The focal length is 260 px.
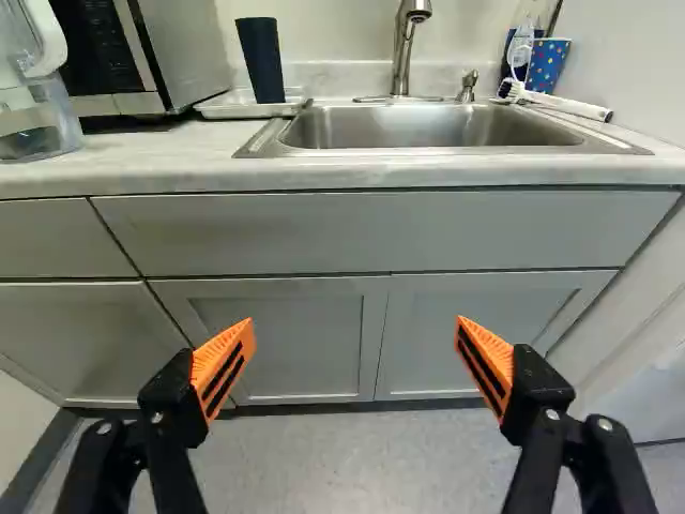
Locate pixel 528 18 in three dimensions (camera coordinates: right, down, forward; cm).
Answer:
(50.1, -72.3, 71.3)

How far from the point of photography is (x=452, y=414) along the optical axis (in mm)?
898

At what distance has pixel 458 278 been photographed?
506mm

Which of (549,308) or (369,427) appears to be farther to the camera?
(369,427)

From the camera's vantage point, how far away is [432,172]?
356 millimetres

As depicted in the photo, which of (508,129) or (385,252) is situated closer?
(385,252)

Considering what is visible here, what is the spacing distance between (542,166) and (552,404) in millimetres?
368

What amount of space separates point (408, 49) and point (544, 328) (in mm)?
825

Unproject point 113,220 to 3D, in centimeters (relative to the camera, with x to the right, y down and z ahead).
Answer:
(-36.2, -7.4, 38.0)

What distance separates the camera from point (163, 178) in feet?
1.137

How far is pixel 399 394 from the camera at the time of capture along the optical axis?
85.1cm

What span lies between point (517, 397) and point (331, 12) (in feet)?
3.188

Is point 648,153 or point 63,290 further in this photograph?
point 63,290

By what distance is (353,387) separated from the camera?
0.835 metres

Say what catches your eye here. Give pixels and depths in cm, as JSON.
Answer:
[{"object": "white tray", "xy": [227, 108], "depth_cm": 54.4}, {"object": "steel sink", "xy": [427, 129], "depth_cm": 74.5}, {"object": "blue dotted cup", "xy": [546, 63], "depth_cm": 64.7}, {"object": "dark blue cup", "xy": [261, 59], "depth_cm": 56.4}]

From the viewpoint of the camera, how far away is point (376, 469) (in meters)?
0.775

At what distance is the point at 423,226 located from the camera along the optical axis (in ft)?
1.358

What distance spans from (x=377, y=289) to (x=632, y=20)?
32.53 inches
